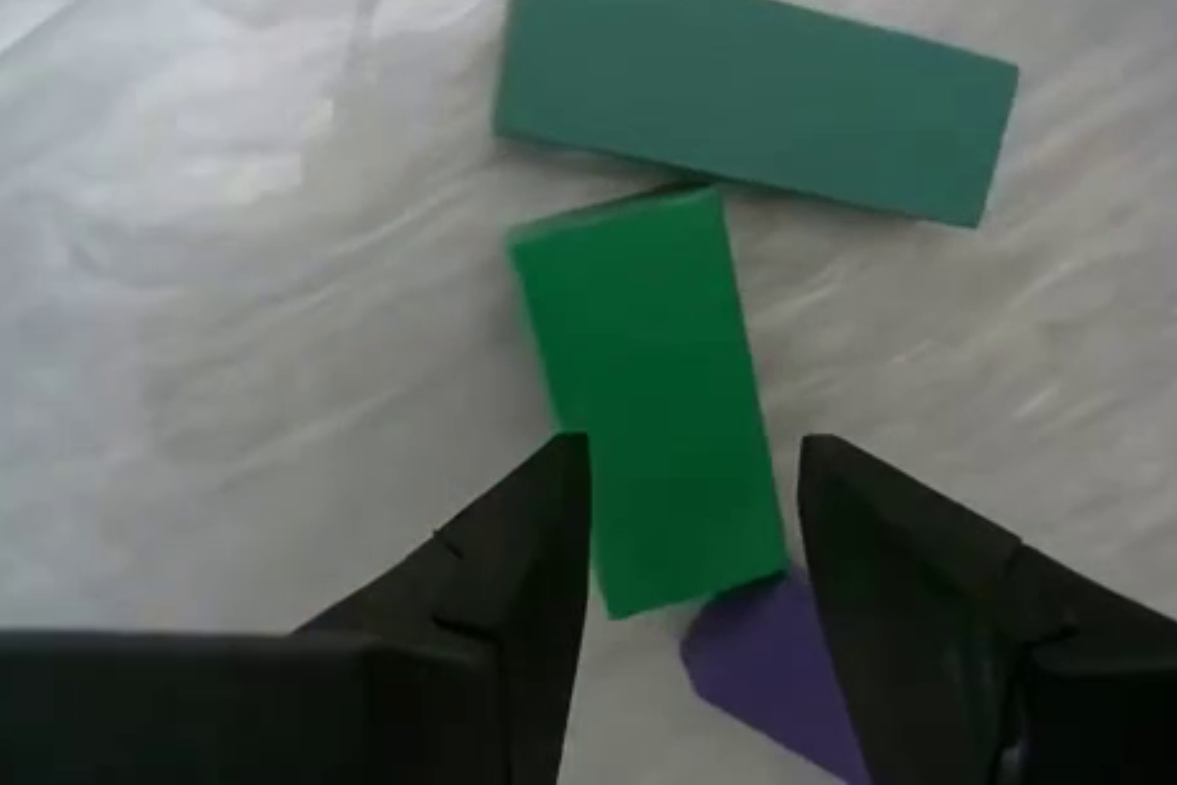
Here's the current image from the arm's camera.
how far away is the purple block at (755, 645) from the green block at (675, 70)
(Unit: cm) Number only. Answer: 9.1
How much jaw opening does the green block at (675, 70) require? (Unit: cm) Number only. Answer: 2.5
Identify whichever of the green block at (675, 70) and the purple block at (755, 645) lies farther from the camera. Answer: purple block
